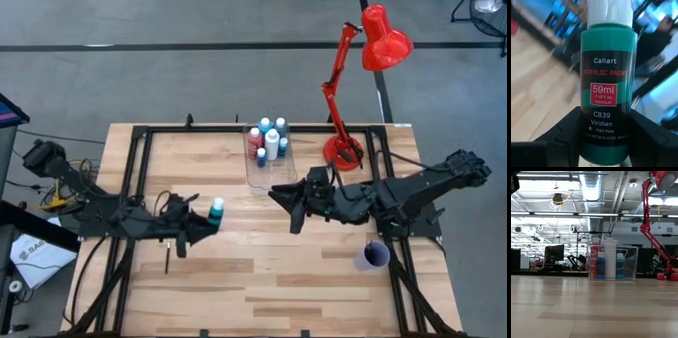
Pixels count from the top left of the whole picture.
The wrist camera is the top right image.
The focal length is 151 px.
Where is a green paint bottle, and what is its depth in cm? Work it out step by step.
Location: (609, 69)
Edge pixels: (580, 82), (632, 83)
Size in the image = √((632 - 580)² + (83 - 82)²) = 52 px
Physical size ≈ 2.9 cm
Depth = focal length · physical size / size in the image = 151 · 2.9 / 52 = 8.4 cm
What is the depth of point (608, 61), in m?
0.077
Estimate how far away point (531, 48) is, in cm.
59.1
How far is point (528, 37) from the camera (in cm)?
63.4
